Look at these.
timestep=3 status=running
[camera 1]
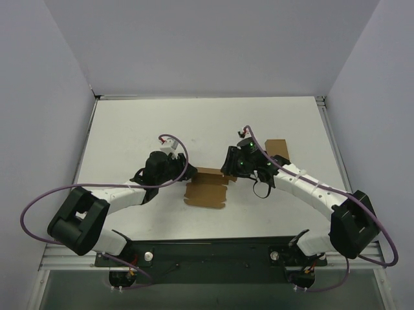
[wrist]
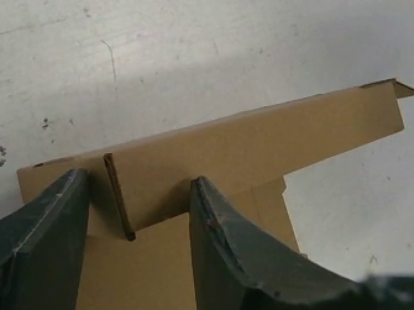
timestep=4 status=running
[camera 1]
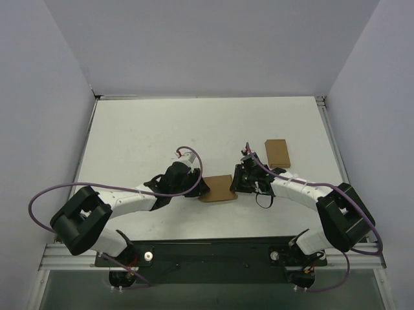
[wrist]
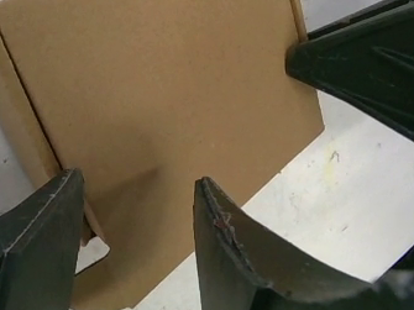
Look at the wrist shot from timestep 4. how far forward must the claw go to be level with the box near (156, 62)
4.1 centimetres

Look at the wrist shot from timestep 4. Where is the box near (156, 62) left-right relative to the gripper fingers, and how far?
Right by 0.5 centimetres

